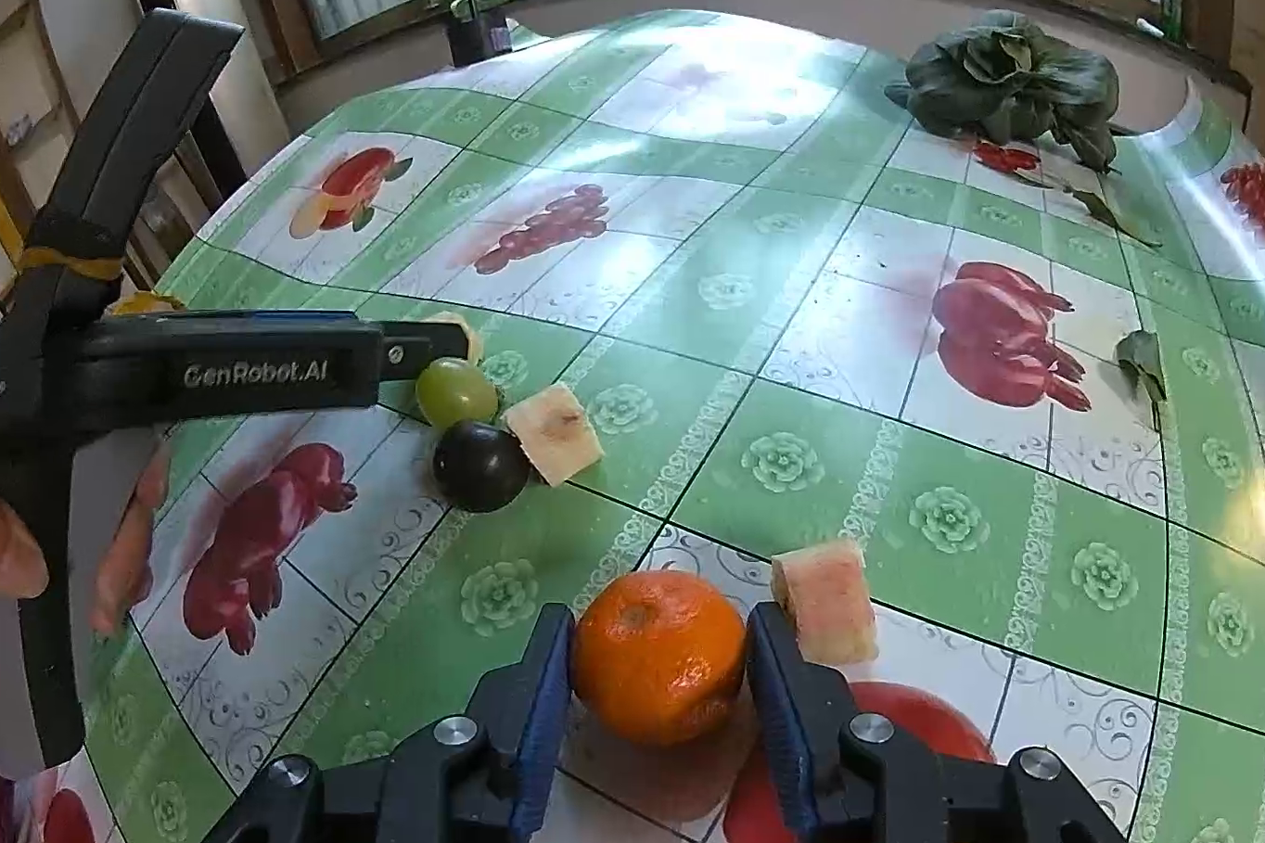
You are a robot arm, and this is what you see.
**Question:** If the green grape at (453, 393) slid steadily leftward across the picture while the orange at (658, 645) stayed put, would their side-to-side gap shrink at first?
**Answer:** No

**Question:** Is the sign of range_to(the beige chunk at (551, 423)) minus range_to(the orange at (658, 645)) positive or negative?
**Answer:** Positive

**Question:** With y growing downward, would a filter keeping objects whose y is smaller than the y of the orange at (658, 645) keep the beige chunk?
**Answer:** Yes

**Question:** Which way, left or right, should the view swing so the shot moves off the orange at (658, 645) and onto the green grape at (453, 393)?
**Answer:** Left

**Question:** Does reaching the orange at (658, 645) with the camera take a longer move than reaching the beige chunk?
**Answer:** No

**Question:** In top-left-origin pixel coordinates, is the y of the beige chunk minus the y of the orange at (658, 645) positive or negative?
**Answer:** Negative

